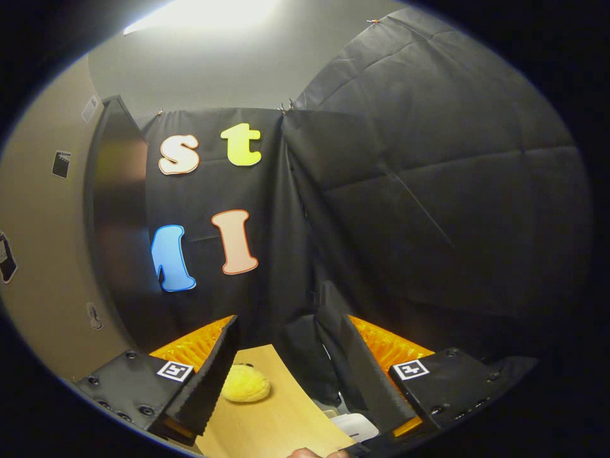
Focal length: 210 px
Out of the cabinet door near x=114, y=222 and the spot at pixel x=412, y=350, which one is the farther away?
Answer:
The cabinet door near x=114, y=222
Depth estimate for the spot at pixel x=252, y=196, please.
Answer:
36.1 inches
Tell me how far it is between the cabinet door near x=114, y=222 and the spot at pixel x=431, y=180.
Answer:
25.8 inches
Check which of the spot at pixel x=285, y=194 and the spot at pixel x=431, y=180 is farther from the camera.
Answer:
The spot at pixel x=285, y=194
Depth order question: does the spot at pixel x=308, y=193 come after the spot at pixel x=124, y=275 going away from the camera?
Answer:
Yes
Depth of the spot at pixel x=344, y=280 from the viewer?
Answer:
30.0 inches
Measure the straight-line distance from the spot at pixel x=252, y=196 to the spot at pixel x=344, y=280.
Answer:
23.1 inches
How far does the spot at pixel x=412, y=350 sit from the spot at pixel x=124, y=275?
Answer:
17.9 inches
